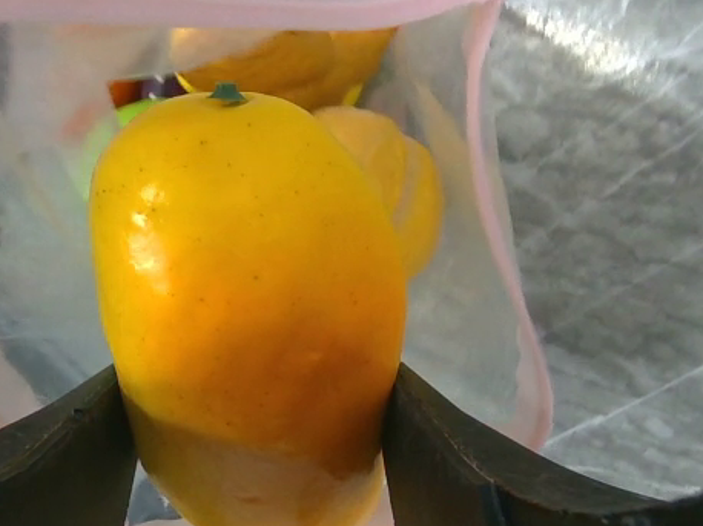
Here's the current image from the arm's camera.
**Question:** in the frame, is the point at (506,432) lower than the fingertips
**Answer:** yes

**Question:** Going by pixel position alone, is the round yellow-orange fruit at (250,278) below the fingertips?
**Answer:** no

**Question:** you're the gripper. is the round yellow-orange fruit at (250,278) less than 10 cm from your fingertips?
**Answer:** yes

